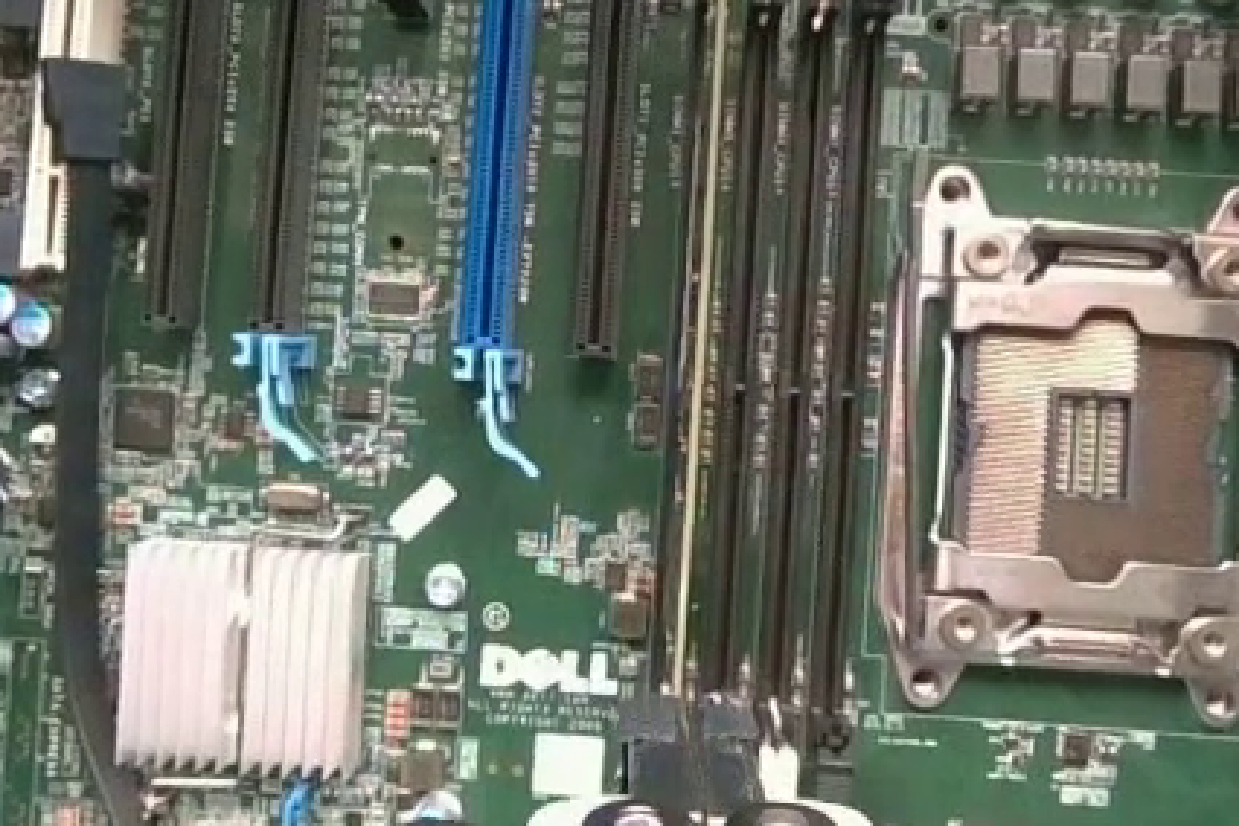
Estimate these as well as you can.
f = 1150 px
If this image were shown on a transparent display and viewed from its back, is the silver heatsink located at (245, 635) to the right or left of the CPU socket?
Answer: right
If the silver heatsink were pushed directly toward the centre of the photo, which way would it move in the image, right or left?
Answer: right
If the photo were flipped horizontally, which side would the CPU socket be on, left or right?
Answer: left
Suppose the photo is turned upside down. Does the silver heatsink end up nearer the bottom than the CPU socket?
Answer: no
